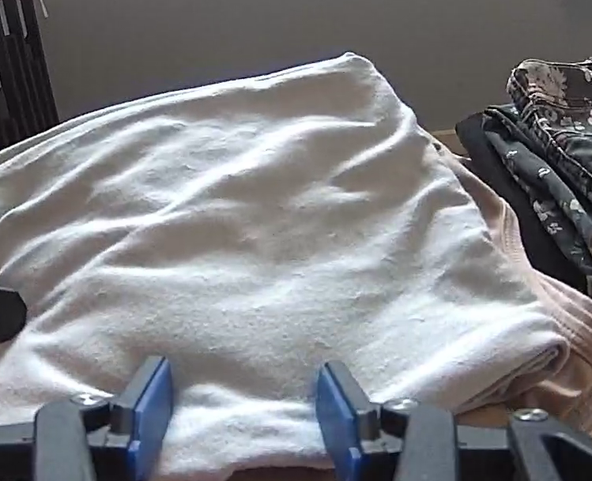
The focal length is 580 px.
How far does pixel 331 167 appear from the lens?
0.630ft

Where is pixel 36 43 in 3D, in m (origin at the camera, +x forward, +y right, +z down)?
(1.013, -0.491, -0.379)

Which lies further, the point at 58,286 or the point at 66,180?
the point at 66,180

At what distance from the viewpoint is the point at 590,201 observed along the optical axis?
1.068 feet

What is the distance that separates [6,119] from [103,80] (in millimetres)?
388

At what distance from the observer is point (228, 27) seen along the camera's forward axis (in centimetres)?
114.4

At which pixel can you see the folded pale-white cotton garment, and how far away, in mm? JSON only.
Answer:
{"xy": [227, 227], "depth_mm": 168}

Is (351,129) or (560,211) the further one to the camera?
(560,211)

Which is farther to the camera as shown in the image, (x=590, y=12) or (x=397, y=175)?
(x=590, y=12)

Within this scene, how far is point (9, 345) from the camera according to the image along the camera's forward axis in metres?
0.15

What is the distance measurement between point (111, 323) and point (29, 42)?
1008mm

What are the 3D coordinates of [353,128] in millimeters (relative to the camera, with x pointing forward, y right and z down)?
(207, 21, -40)

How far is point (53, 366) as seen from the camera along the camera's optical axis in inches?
5.66

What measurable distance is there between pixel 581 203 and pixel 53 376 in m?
0.30

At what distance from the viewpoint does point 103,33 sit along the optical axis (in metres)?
1.09

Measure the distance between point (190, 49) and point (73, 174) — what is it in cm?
103.5

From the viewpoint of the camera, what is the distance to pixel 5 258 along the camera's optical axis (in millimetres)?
181

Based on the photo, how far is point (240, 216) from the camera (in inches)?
6.75
